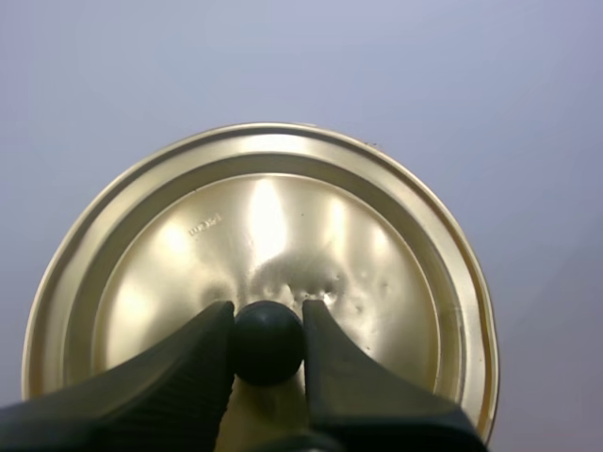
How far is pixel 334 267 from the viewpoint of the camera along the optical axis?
0.470ft

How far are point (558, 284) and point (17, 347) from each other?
560mm

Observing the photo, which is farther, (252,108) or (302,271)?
(252,108)

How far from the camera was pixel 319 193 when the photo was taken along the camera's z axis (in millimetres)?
148

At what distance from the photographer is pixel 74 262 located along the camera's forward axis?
131 mm

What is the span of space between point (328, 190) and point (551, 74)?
0.37 m

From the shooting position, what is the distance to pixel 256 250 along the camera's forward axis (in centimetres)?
14.1

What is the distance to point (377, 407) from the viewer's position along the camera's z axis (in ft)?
0.20

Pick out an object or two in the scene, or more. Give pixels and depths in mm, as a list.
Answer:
- lid (329, 244): 145 mm

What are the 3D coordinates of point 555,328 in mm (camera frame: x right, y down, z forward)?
(296, 124, 435)

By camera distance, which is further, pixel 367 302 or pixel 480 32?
pixel 480 32

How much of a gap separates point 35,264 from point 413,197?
0.34 metres

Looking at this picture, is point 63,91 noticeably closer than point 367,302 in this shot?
No

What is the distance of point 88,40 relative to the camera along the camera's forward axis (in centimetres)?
33.2

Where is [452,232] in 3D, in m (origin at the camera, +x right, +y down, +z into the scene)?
(0.055, 0.003, 0.140)

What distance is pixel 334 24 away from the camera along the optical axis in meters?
0.35

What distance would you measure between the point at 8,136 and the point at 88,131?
0.218 ft

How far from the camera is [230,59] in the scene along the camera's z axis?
0.35 metres
